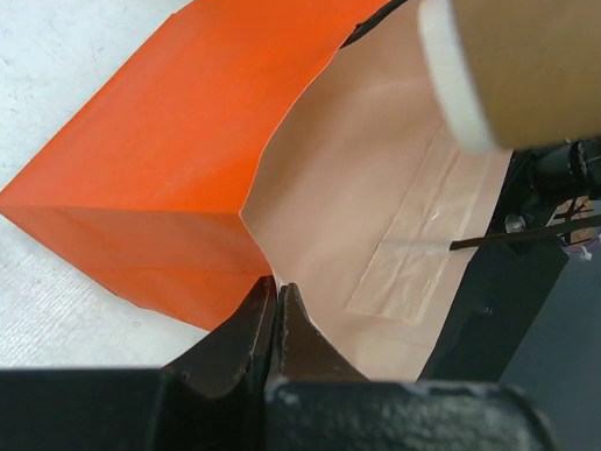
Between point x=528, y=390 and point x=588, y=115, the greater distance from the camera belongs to point x=528, y=390.
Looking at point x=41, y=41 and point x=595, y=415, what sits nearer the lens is point x=41, y=41.
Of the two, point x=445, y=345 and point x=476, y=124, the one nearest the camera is point x=476, y=124.
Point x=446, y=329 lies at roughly 47.5 cm from the camera.
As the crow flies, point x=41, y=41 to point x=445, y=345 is 47.0 cm.
